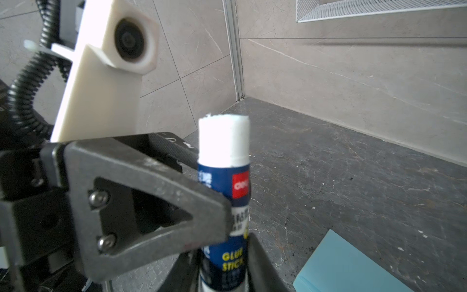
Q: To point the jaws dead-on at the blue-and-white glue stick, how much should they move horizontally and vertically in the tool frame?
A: right 0.1 centimetres, then up 6.3 centimetres
